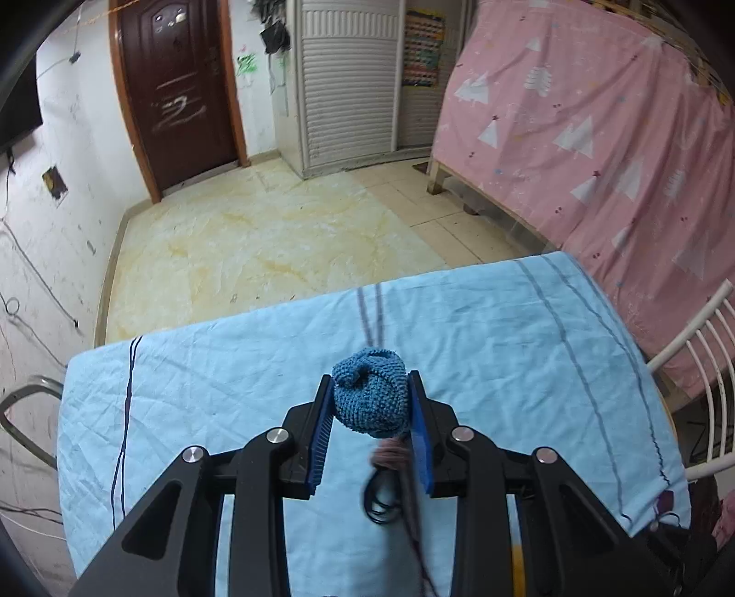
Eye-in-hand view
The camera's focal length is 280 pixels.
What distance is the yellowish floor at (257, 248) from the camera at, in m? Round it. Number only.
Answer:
1.36
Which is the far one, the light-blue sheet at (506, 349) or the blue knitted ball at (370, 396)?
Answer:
light-blue sheet
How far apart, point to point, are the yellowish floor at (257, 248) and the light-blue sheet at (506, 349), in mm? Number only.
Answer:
1396
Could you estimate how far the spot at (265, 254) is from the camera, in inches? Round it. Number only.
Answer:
52
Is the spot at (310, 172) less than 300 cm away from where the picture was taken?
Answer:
Yep.
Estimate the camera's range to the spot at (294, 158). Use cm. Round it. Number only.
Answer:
177
